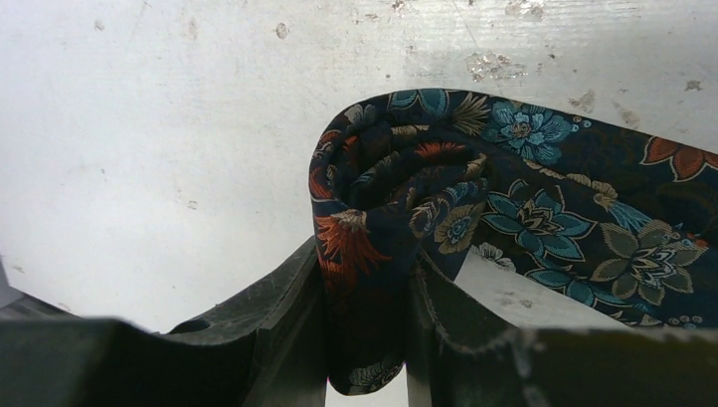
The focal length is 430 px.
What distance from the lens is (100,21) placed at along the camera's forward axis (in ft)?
0.86

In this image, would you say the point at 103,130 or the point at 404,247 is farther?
the point at 103,130

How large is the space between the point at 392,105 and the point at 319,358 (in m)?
0.09

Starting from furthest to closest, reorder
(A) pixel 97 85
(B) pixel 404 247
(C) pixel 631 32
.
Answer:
1. (A) pixel 97 85
2. (C) pixel 631 32
3. (B) pixel 404 247

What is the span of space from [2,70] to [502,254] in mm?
381

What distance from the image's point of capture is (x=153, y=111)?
0.868 ft

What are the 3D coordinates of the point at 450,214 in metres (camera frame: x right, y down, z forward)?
(0.030, 0.004, 0.141)

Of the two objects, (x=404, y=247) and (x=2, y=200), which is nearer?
(x=404, y=247)

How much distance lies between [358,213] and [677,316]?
0.12 m

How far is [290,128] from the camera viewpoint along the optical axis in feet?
0.72

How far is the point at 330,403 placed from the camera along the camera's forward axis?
0.888 ft

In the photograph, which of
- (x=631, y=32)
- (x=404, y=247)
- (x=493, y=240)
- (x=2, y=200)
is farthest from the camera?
(x=2, y=200)

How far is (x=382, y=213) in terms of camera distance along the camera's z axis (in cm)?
11.0

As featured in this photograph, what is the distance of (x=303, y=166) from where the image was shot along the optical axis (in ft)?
0.73

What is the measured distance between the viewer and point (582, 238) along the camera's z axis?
15.2cm

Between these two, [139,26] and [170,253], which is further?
[170,253]

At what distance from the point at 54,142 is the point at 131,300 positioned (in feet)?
0.43

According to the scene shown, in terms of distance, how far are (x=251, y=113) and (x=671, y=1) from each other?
18.5 centimetres

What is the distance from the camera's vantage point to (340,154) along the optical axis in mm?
141

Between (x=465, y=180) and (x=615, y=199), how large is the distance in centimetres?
5.3

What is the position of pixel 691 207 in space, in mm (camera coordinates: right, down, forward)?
(111, 1, 137)

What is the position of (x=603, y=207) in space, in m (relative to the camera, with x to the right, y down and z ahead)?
(0.086, 0.001, 0.147)

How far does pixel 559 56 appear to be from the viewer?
0.15 m
